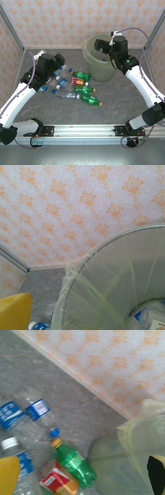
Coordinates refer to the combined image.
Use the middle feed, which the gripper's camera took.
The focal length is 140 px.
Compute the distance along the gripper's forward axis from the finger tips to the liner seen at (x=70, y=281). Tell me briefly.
11.2 centimetres forward.
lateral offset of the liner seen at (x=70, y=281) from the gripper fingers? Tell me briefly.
For the liner seen at (x=70, y=281): 5.2 centimetres to the left.
